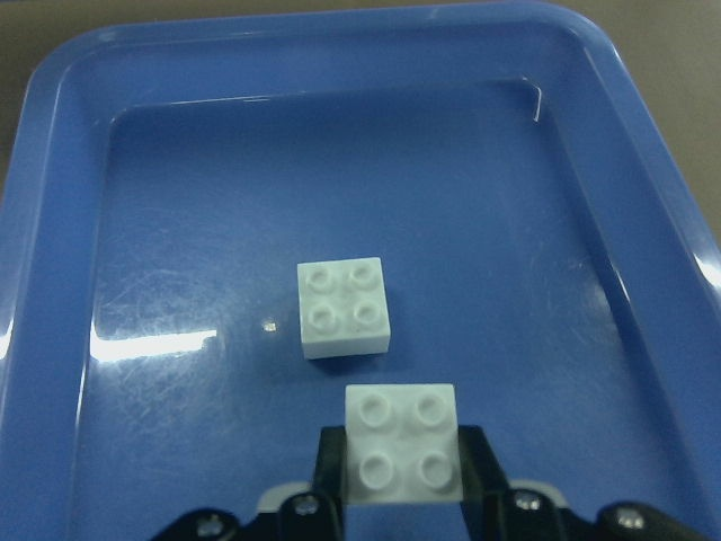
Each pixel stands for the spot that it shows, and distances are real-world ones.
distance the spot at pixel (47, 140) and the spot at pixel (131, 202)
4.0cm
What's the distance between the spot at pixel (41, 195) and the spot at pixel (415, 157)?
Looks like 15.6cm.
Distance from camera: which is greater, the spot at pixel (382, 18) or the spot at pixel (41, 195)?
That's the spot at pixel (382, 18).
